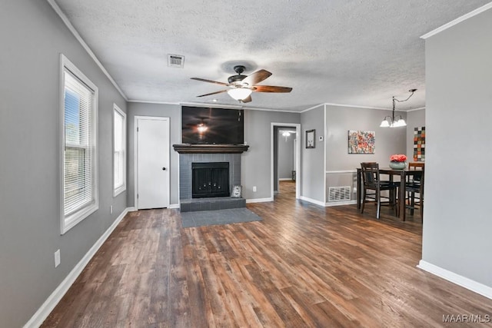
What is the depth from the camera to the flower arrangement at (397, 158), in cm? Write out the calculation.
Opposite edges: (389, 158), (406, 158)
True size across the view ≈ 33.8 cm
Size in the image = 406 − 389 = 17 px
Focal length ≈ 230 px
Depth = focal length × true size ÷ size in the image = 230 × 33.8 ÷ 17 = 457.3 cm
